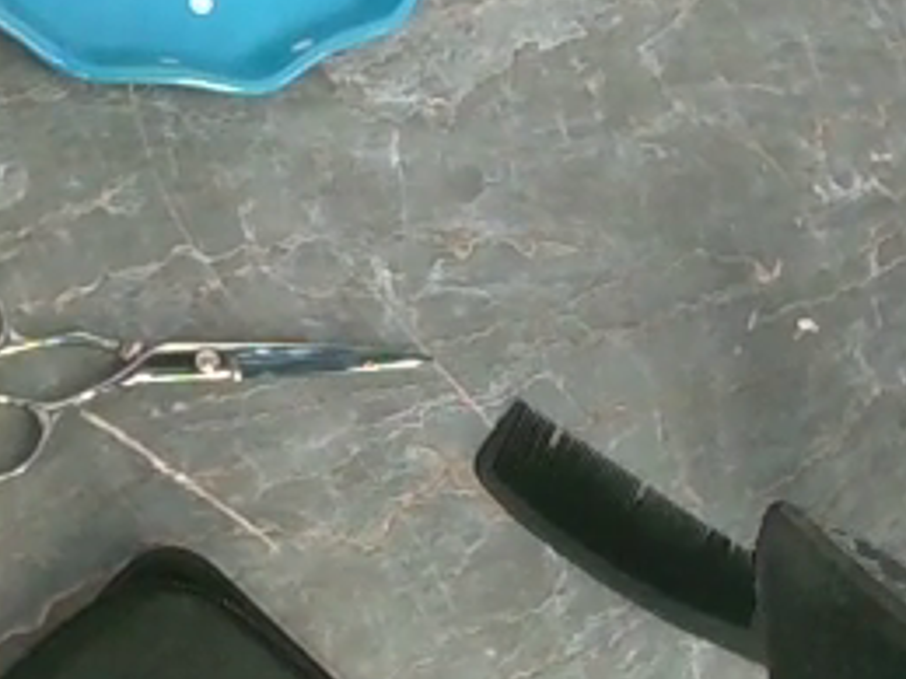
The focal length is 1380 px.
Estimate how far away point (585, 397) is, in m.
0.447
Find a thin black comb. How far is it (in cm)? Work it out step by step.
Pixel: (564, 491)
Edge pixels: (601, 583), (658, 495)
Apparent size = √((658 − 601)² + (583 − 495)²) = 105 px
Real size ≈ 3.6 cm
Distance from the camera = focal length × real size ÷ apparent size = 1380 × 3.6 ÷ 105 = 47.3 cm
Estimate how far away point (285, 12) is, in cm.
41.3
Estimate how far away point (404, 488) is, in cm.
41.9
